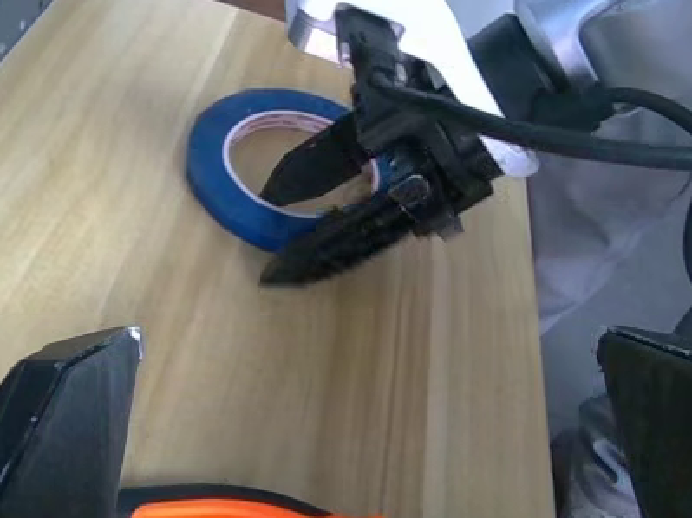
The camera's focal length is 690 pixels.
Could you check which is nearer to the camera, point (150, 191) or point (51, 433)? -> Point (51, 433)
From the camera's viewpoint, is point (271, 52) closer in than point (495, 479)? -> No
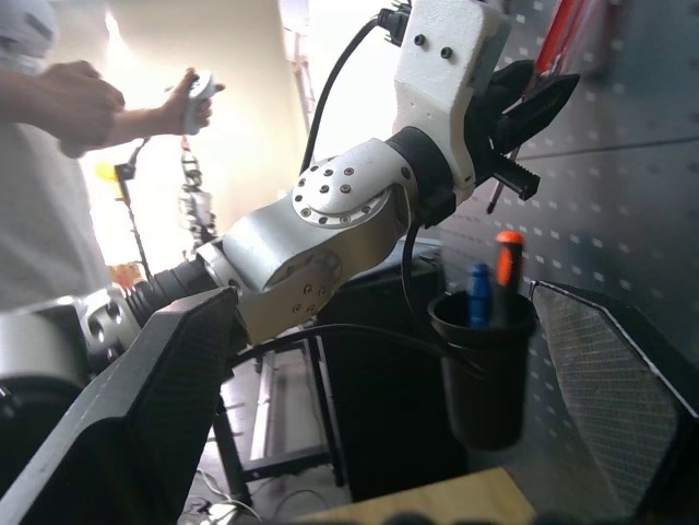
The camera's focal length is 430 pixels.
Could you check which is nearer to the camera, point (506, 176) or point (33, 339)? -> Point (33, 339)
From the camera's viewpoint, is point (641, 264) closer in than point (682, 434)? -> No
